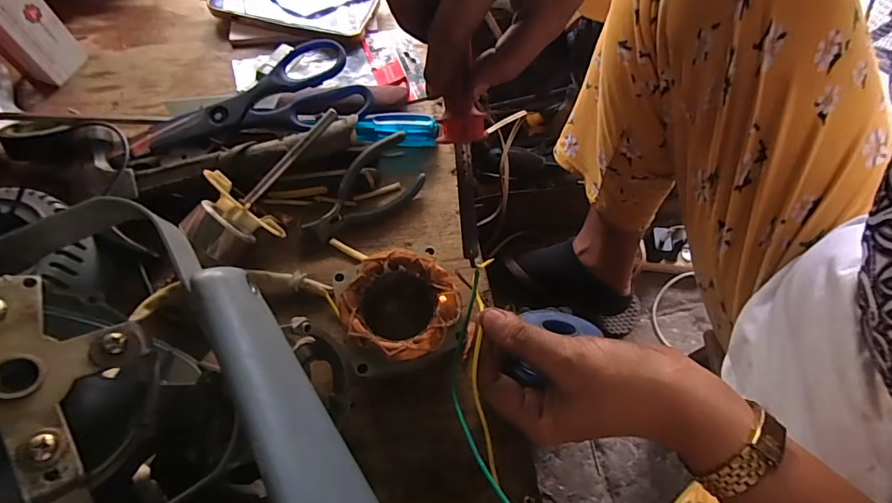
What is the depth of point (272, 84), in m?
0.365
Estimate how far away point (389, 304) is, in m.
0.277
